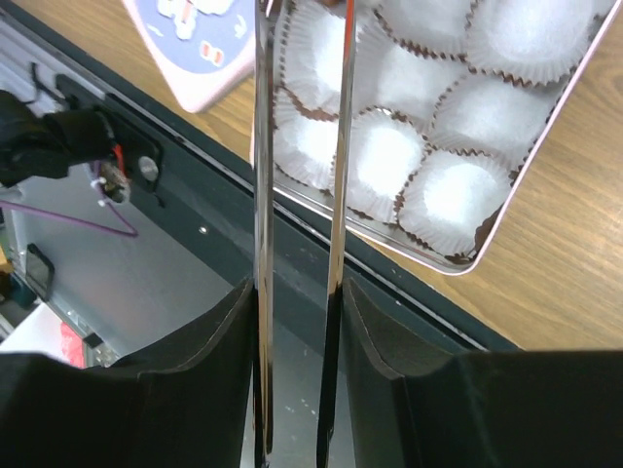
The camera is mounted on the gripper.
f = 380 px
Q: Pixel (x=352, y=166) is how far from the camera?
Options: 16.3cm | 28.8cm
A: 28.8cm
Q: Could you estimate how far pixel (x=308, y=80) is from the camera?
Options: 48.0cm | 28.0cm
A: 28.0cm
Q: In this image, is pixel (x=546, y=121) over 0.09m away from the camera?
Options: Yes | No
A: Yes
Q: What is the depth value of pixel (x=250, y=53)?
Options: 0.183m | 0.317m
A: 0.317m
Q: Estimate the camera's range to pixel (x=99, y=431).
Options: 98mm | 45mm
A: 45mm
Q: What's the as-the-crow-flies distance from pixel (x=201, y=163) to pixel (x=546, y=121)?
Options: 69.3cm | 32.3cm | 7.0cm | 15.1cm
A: 32.3cm
